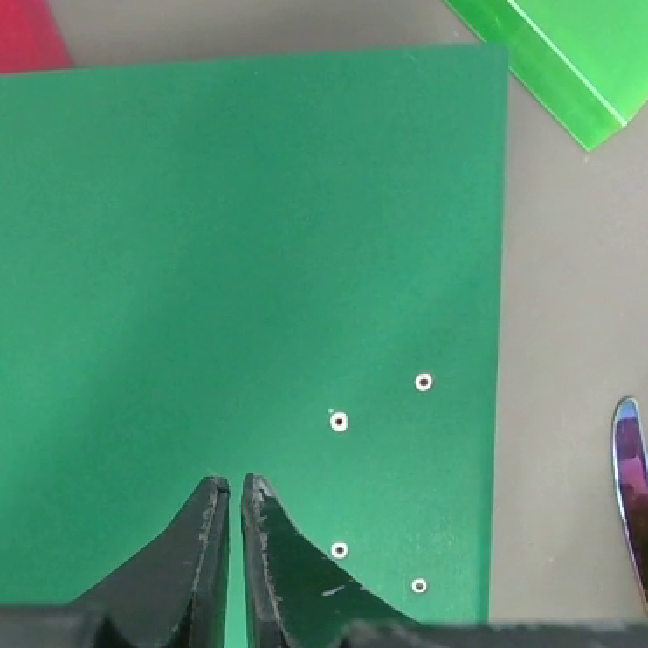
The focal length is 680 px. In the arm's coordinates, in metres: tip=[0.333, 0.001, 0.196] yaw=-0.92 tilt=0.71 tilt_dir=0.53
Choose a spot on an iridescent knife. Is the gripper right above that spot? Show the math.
Iridescent knife: pixel (636, 502)
Where the gripper would land: (207, 402)
Gap right in the picture ≈ 0.224 m
Gap up in the picture ≈ -0.067 m
Picture right, in the arm's axes = (cos(yaw), sin(yaw)) = (cos(-0.92), sin(-0.92)) = (0.606, -0.796)
Picture up, in the arm's axes = (-sin(yaw), cos(yaw)) = (0.796, 0.606)
Move = gap right × picture right + gap up × picture up = 0.224 × (0.606, -0.796) + (-0.067) × (0.796, 0.606) = (0.082, -0.219) m
Goal = tip + move = (0.333, 0.001) + (0.082, -0.219) = (0.415, -0.218) m
Distance to move = √(0.082² + (-0.219)²) = 0.234 m
Lined up (within 0.02 m)? 0.234 ≥ 0.02, so no
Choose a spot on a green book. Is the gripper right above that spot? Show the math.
Green book: pixel (77, 292)
Where the gripper would land: (207, 402)
Gap right in the picture ≈ -0.048 m
Gap up in the picture ≈ 0.042 m
Picture right, in the arm's axes = (cos(yaw), sin(yaw)) = (cos(-0.92), sin(-0.92)) = (0.606, -0.796)
Picture up, in the arm's axes = (-sin(yaw), cos(yaw)) = (0.796, 0.606)
Move = gap right × picture right + gap up × picture up = -0.048 × (0.606, -0.796) + 0.042 × (0.796, 0.606) = (0.004, 0.064) m
Goal = tip + move = (0.333, 0.001) + (0.004, 0.064) = (0.337, 0.065) m
Distance to move = √(0.004² + 0.064²) = 0.064 m
Lined up (within 0.02 m)? 0.064 ≥ 0.02, so no
